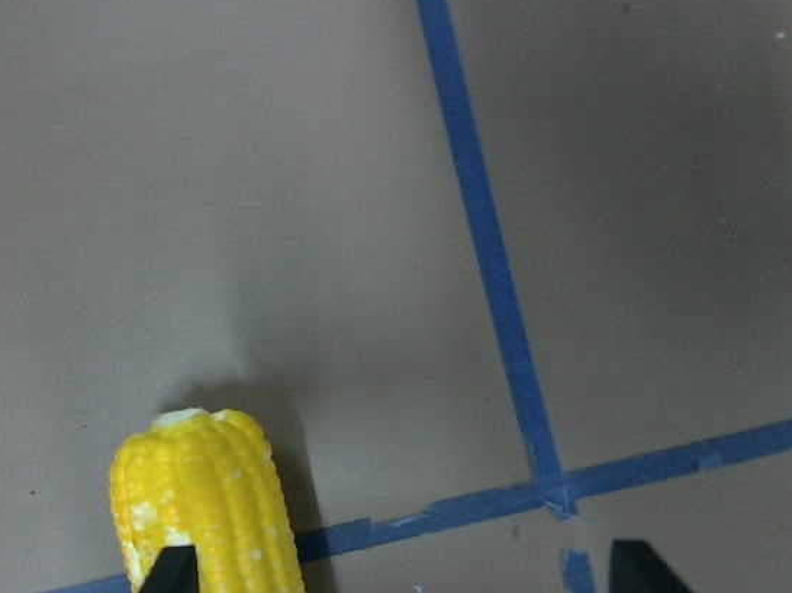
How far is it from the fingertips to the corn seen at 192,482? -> 6.0 centimetres.
